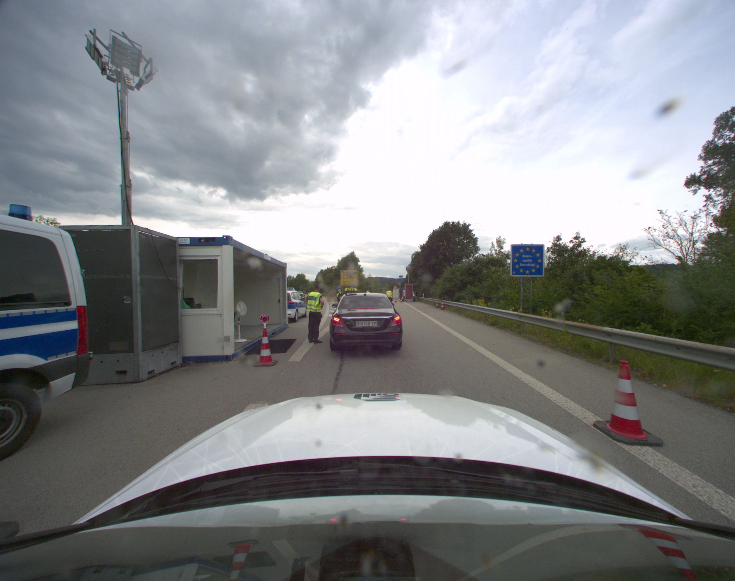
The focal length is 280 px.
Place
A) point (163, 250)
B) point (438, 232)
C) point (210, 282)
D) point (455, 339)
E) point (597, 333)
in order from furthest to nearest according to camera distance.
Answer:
point (438, 232), point (210, 282), point (455, 339), point (597, 333), point (163, 250)

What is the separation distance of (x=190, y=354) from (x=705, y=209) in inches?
578

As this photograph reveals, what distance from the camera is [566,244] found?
13066 millimetres

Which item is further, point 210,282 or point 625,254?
point 625,254

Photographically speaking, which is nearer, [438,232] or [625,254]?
[625,254]

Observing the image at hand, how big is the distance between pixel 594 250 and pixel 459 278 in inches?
414

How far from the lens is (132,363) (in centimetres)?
474

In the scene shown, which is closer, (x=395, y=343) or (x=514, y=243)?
(x=395, y=343)

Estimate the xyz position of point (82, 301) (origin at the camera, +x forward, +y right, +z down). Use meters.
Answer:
(3.33, -3.52, 0.15)

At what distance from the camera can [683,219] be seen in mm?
9643

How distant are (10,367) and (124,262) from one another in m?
2.64

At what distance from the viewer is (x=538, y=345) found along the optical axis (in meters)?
7.53

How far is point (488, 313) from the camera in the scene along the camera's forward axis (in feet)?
43.4

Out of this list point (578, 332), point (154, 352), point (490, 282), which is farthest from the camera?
point (490, 282)

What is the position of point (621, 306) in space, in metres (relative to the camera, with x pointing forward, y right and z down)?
(7.72, 6.99, 0.50)

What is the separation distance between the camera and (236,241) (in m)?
6.52

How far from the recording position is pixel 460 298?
22751 millimetres

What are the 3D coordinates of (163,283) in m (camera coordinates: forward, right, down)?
(5.54, -4.22, -0.10)

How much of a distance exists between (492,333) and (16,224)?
1057 cm

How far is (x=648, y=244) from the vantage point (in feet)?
32.1

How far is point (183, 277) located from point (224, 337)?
1676 millimetres

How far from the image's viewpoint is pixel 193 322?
616 centimetres

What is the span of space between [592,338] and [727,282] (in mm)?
2320
